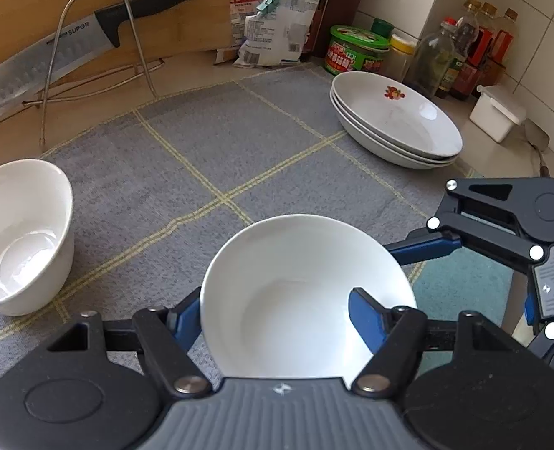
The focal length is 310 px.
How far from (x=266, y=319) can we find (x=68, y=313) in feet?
0.420

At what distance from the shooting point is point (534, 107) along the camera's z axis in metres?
0.627

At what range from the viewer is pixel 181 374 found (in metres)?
0.064

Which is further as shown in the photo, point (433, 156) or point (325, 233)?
point (433, 156)

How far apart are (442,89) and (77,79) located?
2.063 feet

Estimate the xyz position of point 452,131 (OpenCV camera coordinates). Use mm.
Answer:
(229, -121, 345)

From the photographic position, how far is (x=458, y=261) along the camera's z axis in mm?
261

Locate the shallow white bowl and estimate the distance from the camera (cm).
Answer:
(298,294), 16.9 cm

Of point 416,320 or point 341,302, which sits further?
point 341,302

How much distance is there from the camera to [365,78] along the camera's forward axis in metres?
0.382

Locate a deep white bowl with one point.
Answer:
[14, 231]

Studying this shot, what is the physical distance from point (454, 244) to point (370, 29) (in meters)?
0.534

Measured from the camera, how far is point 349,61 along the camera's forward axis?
43.5 cm

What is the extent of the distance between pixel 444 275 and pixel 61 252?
0.949 ft

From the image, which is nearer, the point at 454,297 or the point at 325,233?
the point at 325,233

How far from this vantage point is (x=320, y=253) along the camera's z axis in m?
0.172

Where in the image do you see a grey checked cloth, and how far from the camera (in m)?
(219, 135), 0.299 m

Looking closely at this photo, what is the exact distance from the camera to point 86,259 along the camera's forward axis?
0.610ft

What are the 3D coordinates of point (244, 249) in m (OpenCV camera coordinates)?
(-0.017, 0.013, 0.156)

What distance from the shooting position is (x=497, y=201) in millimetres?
132
